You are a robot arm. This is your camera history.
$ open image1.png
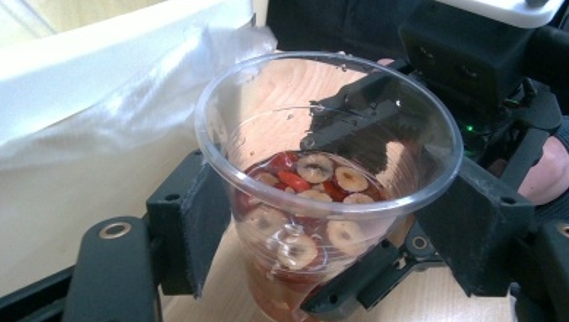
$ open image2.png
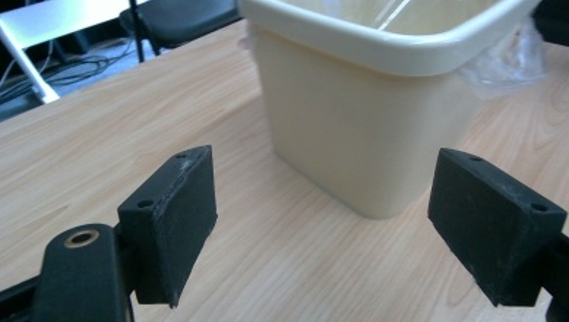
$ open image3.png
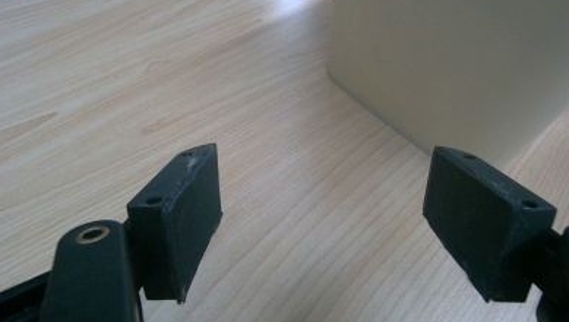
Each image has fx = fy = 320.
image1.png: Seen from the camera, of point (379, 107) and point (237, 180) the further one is point (379, 107).
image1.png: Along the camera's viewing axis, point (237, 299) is 182 mm out.
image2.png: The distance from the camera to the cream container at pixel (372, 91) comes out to 171 mm.
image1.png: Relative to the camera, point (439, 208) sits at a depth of 87 mm.
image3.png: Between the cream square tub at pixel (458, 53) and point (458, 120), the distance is 36 mm.
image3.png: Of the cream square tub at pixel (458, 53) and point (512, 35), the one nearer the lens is point (512, 35).
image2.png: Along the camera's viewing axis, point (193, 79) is 419 mm out.
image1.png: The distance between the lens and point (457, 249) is 80 mm.
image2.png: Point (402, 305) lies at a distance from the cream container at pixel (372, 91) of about 135 mm.
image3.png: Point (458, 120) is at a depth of 163 mm.
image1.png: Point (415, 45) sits 136 mm from the camera.
